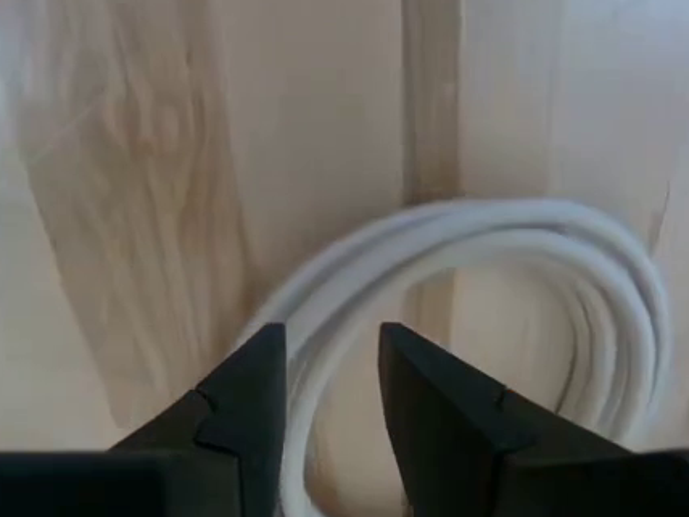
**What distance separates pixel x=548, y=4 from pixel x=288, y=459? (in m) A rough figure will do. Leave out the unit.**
0.13

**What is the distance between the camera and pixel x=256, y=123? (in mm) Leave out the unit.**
113

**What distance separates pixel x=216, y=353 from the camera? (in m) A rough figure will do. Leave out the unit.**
0.13

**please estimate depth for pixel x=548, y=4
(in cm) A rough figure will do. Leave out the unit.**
13

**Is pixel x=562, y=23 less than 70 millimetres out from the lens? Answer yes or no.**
no

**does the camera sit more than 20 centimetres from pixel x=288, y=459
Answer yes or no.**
no

